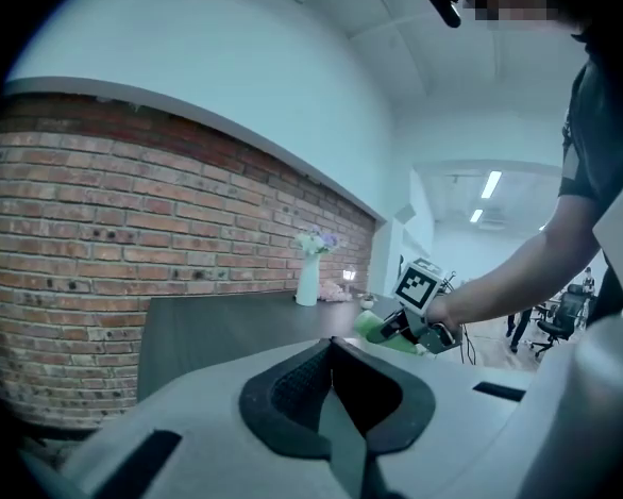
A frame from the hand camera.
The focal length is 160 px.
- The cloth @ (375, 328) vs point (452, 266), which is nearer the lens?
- the cloth @ (375, 328)
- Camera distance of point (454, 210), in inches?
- 147.4 in
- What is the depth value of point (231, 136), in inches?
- 23.5 in
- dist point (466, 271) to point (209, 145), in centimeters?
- 640.1 cm
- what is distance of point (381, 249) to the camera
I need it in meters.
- 1.565 m
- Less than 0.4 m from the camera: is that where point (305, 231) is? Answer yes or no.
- no
